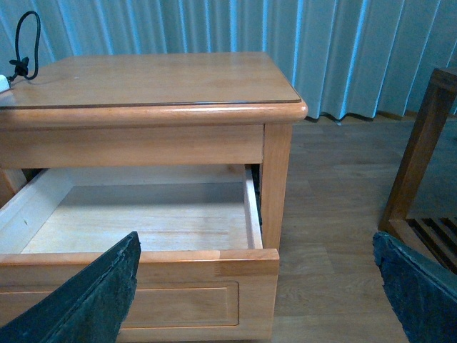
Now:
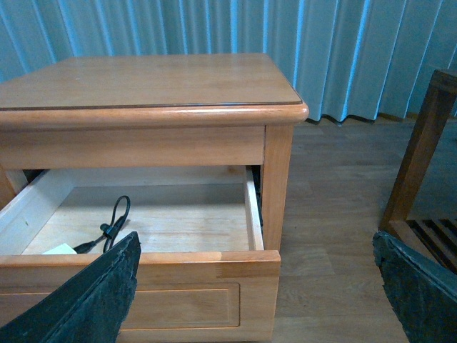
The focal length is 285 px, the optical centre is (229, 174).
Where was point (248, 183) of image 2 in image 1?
[247, 182]
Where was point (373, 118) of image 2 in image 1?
[372, 116]
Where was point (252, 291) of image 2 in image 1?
[251, 290]
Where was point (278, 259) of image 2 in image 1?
[277, 258]
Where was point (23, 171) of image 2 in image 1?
[22, 170]
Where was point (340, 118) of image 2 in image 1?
[339, 116]
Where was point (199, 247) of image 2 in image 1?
[198, 246]
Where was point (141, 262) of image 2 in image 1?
[141, 261]
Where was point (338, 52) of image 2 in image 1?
[337, 51]
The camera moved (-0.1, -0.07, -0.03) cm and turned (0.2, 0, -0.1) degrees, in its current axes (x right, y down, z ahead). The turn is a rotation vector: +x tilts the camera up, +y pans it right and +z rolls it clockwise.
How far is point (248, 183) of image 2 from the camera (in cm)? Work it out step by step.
In image 1: (247, 182)
Lens distortion: small
Without the rotation = (247, 182) rotated by (-0.2, 0, 0.1) degrees = (247, 183)
Disparity in x = 247 - 248 = -1 px, too small to triangulate
Estimated depth ≈ 43.6 cm
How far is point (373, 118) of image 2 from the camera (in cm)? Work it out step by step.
In image 1: (372, 116)
Lens distortion: small
Without the rotation = (372, 116) rotated by (-0.2, 0, 0.1) degrees = (372, 117)
Disparity in x = 372 - 373 = -1 px, too small to triangulate
Estimated depth ≈ 165.7 cm
